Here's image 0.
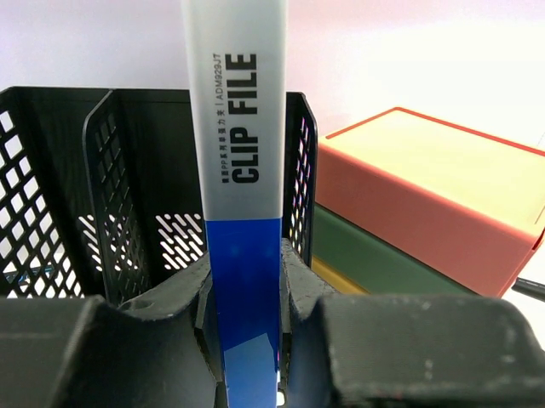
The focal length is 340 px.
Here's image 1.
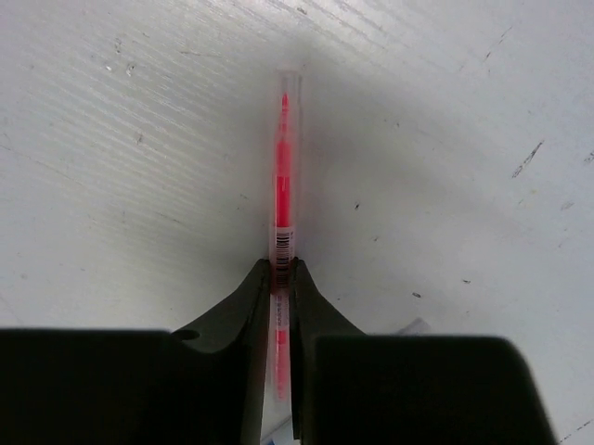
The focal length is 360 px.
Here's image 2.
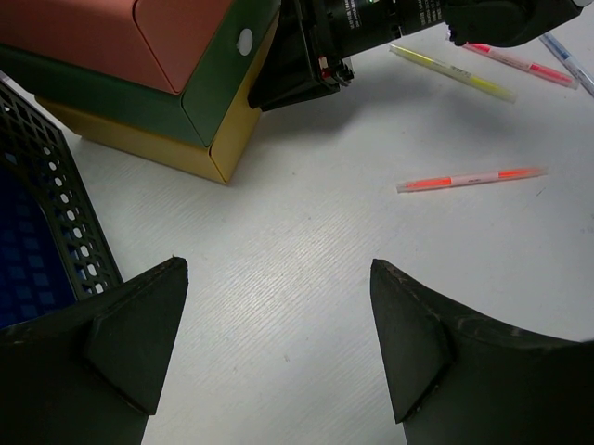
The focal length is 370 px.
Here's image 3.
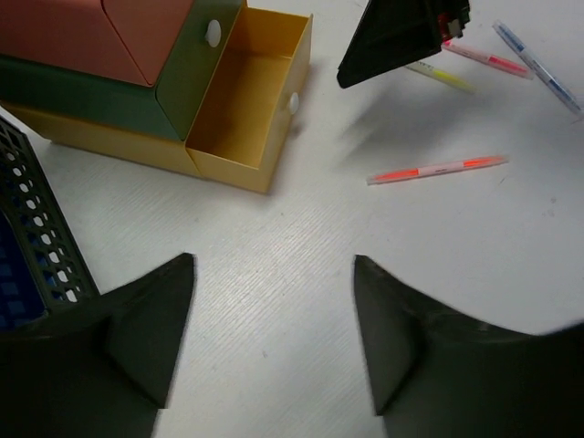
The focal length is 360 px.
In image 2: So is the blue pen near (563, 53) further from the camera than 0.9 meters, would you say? Nope.
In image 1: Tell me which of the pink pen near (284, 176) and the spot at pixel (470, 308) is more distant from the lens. The spot at pixel (470, 308) is further.
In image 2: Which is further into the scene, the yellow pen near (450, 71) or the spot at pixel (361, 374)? The yellow pen near (450, 71) is the more distant one.
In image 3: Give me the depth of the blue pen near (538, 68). Depth: 0.411 meters.
